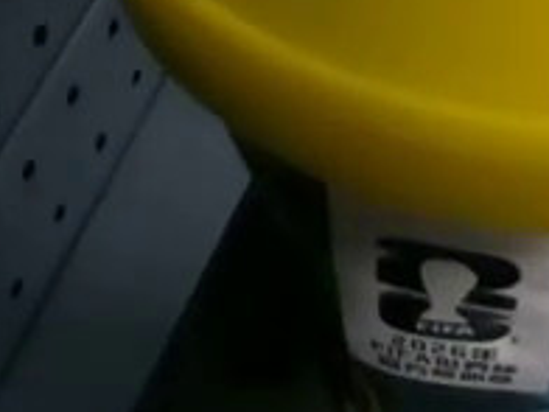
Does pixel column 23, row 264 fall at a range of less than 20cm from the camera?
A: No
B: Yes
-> A
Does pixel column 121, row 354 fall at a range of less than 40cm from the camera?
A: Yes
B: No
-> A
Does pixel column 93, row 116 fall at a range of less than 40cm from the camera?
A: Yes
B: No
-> A
